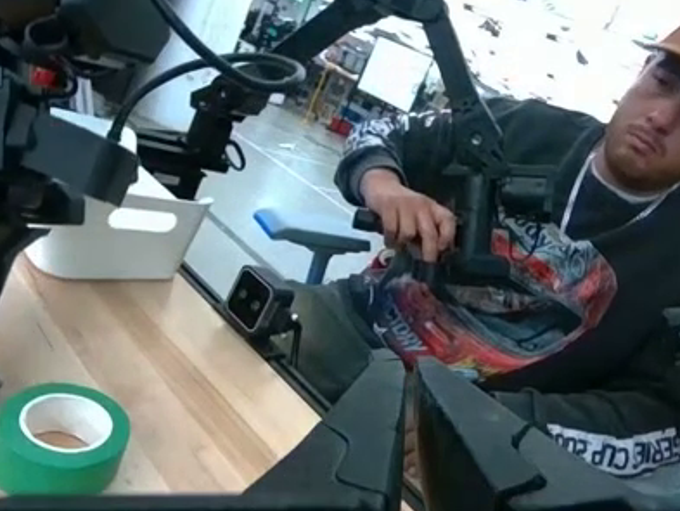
Which is the more distant of the spot at (x=186, y=406) and the spot at (x=443, y=411)?
The spot at (x=186, y=406) is farther.
Is the person at (x=578, y=276) out past 1000 millimetres from the camera?
Nope
In this picture, how far from the camera is the spot at (x=492, y=451)?
Maybe 66 millimetres.
